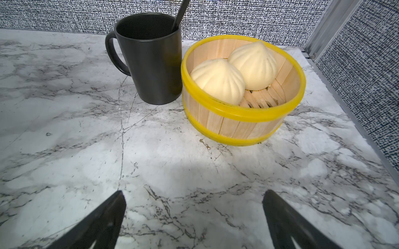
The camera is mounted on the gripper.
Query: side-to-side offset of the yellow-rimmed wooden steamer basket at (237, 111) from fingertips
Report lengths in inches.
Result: right: 1.7
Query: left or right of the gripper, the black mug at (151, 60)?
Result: left
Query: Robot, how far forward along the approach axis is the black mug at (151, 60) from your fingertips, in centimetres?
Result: 12.1
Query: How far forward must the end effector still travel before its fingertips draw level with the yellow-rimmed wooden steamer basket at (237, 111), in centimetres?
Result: 7.2
